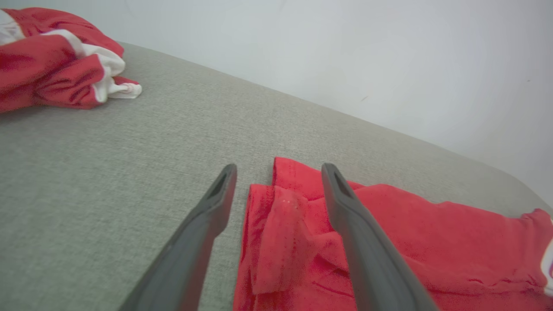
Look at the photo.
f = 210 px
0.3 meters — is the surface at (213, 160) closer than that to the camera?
Yes

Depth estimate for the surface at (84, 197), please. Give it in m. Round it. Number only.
0.13

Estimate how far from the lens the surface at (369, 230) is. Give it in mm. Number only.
72

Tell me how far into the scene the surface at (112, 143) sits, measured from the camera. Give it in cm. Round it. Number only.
16

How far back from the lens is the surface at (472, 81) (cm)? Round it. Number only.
50

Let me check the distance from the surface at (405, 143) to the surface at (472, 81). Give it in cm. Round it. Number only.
34

